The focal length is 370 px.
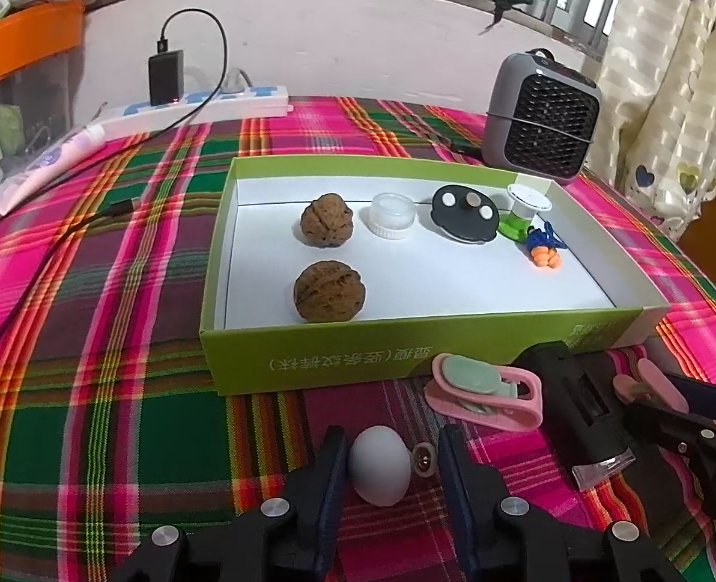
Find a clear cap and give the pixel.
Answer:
[392,215]

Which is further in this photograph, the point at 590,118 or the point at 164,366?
the point at 590,118

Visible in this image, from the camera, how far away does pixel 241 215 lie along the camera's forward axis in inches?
8.78

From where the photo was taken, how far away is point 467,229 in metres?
0.224

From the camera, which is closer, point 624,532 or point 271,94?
point 624,532

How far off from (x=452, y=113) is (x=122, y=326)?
54.2 centimetres

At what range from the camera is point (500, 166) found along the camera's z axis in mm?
332

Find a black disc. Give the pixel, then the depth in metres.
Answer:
(465, 213), 0.229 metres

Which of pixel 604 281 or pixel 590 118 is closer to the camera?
pixel 604 281

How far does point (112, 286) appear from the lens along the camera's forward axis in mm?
170

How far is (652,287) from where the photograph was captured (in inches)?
6.81

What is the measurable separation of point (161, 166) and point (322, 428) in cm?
27.4

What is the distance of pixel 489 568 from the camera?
0.174 ft

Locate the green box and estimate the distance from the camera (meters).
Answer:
(393, 354), 0.131 meters

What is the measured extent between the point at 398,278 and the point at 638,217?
38.1 cm

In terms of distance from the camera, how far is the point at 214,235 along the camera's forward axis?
148 millimetres

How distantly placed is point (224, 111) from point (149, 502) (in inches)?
15.75

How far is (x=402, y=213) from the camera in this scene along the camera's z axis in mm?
213

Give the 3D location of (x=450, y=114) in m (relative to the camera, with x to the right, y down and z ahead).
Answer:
(0.136, -0.279, 0.520)

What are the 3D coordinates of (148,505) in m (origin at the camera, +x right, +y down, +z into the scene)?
(-0.075, 0.069, 0.096)
